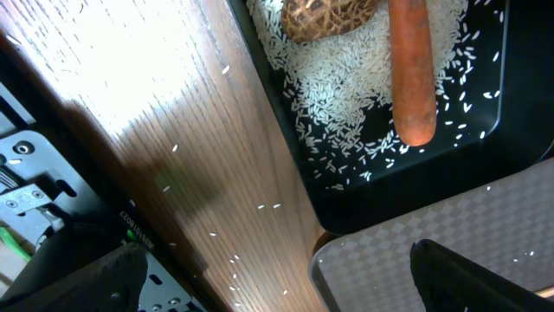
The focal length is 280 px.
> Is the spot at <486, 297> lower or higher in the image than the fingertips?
lower
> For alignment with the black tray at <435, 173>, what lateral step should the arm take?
13.7 cm to the right
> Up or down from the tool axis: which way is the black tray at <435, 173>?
down
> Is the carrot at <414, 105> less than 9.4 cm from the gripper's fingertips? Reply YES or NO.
NO
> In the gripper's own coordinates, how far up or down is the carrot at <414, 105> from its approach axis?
2.0 cm up
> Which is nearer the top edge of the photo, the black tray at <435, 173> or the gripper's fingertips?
the black tray at <435, 173>
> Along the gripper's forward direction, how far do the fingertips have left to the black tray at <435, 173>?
14.2 cm
